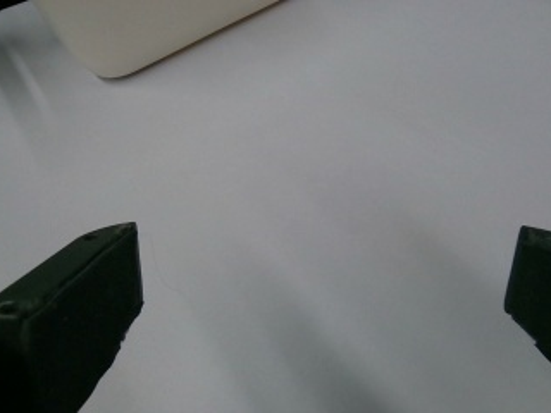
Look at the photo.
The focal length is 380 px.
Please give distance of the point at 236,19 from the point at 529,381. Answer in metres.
0.355 m
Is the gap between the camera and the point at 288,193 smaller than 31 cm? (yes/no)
yes
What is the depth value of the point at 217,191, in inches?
9.2 in
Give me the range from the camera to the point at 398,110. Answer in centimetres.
25.2 cm
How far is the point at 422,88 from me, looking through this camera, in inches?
10.3 in
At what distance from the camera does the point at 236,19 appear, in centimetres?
35.8 cm
